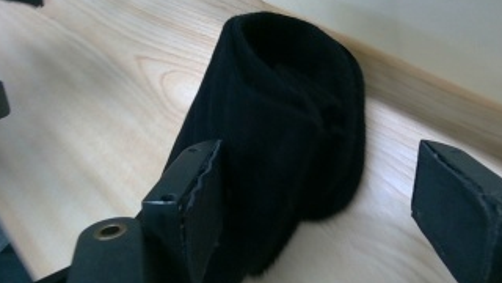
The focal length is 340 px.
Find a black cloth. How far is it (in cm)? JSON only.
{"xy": [280, 99], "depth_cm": 10.4}
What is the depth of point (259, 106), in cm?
10.4
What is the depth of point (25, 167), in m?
0.212
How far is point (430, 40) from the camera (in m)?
0.129
